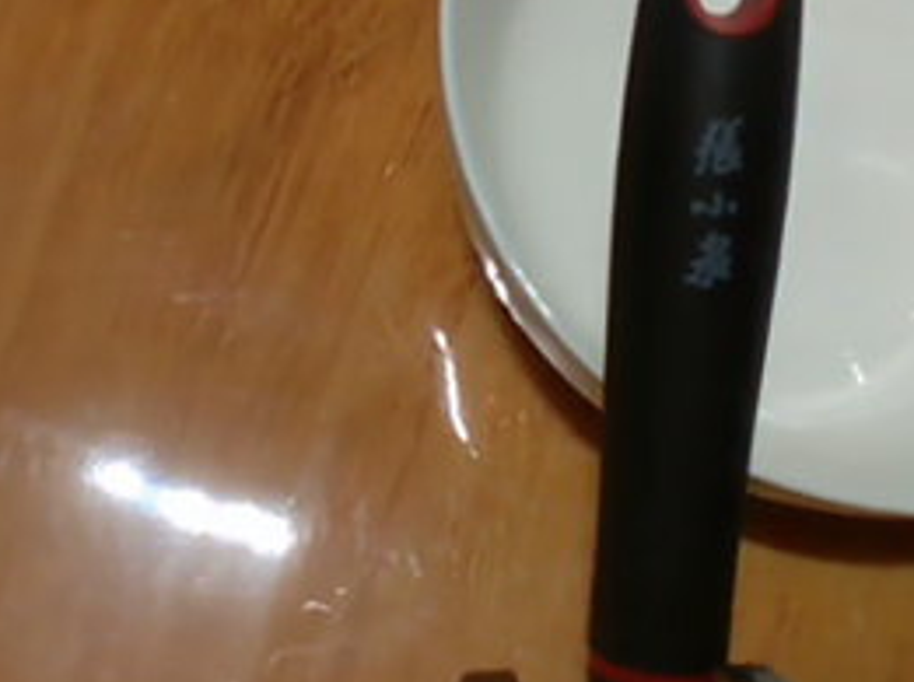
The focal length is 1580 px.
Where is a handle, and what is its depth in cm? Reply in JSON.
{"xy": [702, 180], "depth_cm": 23.0}
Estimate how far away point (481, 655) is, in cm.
36.4
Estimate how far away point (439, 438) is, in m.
0.373
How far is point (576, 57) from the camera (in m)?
0.369
